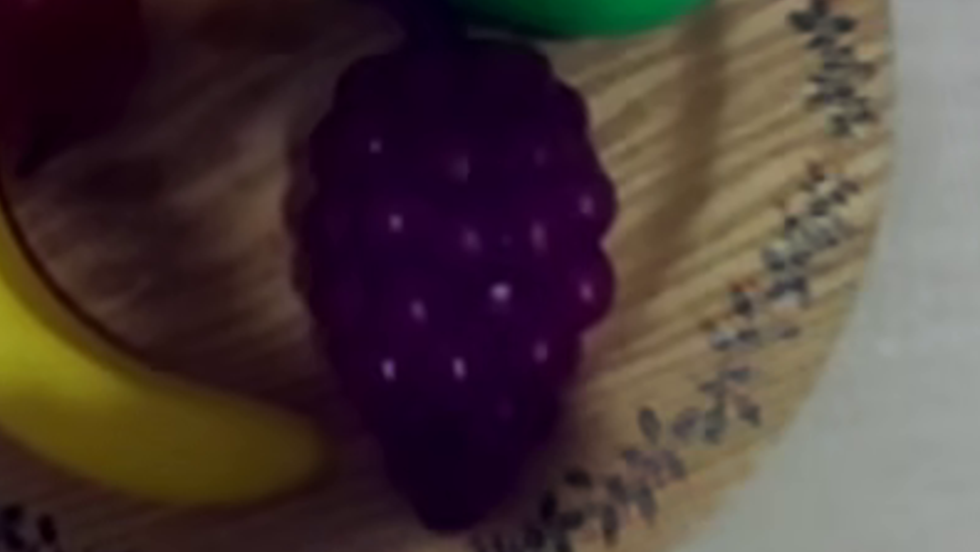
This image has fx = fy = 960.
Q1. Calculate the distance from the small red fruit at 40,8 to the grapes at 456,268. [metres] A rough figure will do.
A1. My estimate is 0.11 metres.

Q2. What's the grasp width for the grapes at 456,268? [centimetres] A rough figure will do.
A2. 7 centimetres or so.

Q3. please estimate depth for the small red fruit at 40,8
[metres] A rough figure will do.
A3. That's 0.18 metres.

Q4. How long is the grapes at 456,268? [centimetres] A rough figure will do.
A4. I make the grapes at 456,268 about 11 centimetres.

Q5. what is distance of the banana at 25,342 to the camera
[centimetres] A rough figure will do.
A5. 21 centimetres.

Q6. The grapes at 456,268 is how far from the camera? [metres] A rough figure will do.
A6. Roughly 0.20 metres from the viewpoint.

